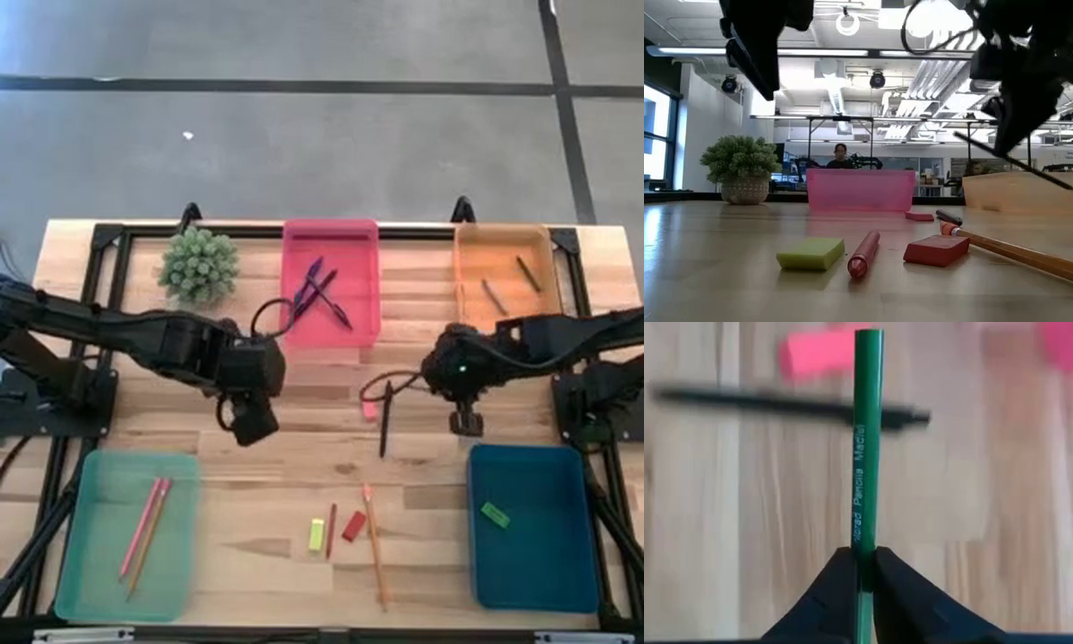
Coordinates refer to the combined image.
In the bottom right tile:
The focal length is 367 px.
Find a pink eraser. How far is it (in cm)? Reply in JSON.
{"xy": [819, 348], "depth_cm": 19.6}
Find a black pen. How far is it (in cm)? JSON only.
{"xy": [791, 404], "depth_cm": 19.3}
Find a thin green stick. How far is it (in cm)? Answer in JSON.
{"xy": [867, 432], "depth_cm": 9.0}
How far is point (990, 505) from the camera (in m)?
0.192
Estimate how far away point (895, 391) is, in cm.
19.6
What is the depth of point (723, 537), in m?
0.185
